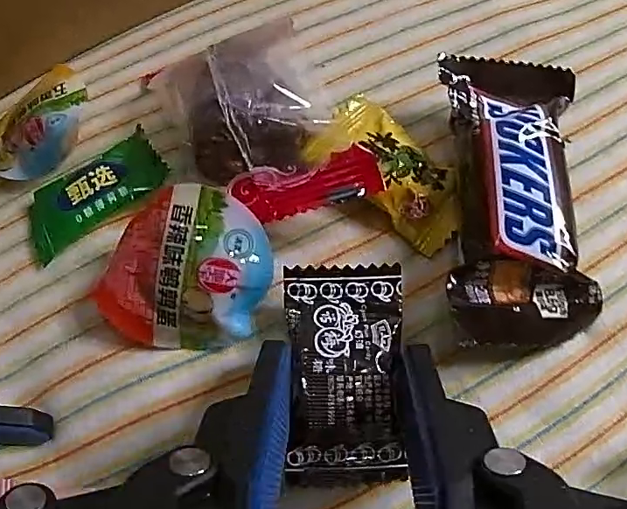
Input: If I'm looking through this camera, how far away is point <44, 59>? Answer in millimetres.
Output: about 175 mm
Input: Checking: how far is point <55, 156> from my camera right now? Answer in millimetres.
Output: about 148 mm
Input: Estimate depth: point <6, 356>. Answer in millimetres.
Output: about 131 mm
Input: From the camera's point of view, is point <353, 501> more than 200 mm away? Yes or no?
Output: no
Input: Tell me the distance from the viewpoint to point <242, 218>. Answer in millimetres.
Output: about 125 mm
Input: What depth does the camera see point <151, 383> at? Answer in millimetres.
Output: about 126 mm
